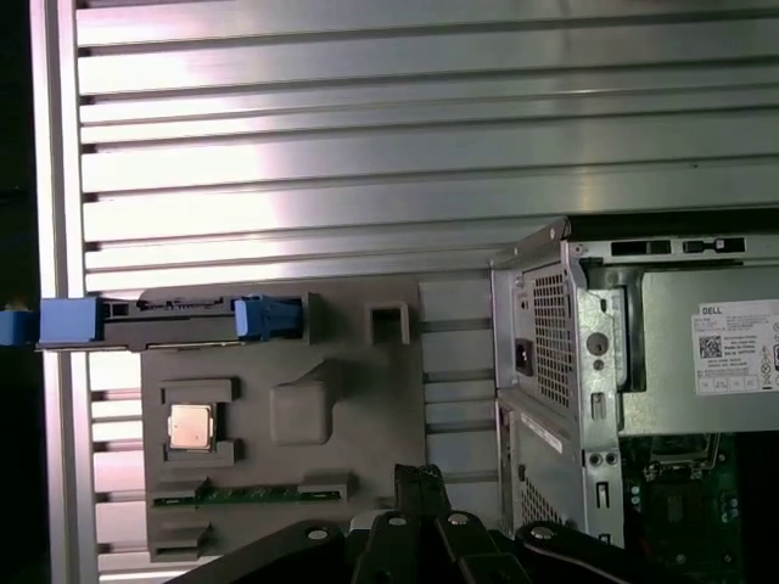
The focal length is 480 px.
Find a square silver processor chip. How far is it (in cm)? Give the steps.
Location: (190, 422)
Edges: (168, 427), (213, 427)
Apparent span = 213 - 168 = 45 px
Actual span ≈ 3.4 cm
Distance from the camera = focal length × actual span / apparent span = 480 × 3.4 / 45 = 36.3 cm
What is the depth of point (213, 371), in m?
0.37
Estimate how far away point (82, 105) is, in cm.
38.8
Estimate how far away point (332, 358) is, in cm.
37.1
